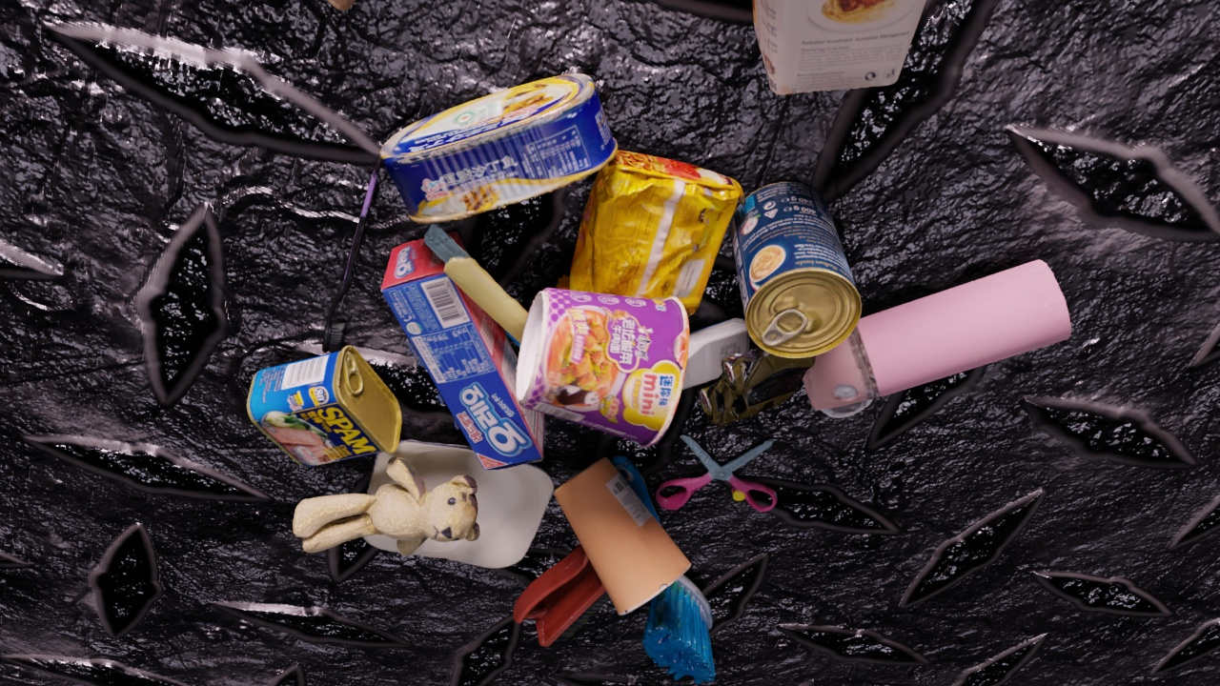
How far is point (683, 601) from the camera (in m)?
0.853
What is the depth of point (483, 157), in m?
0.540
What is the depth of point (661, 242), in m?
0.611
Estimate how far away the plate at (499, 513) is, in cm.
82.0
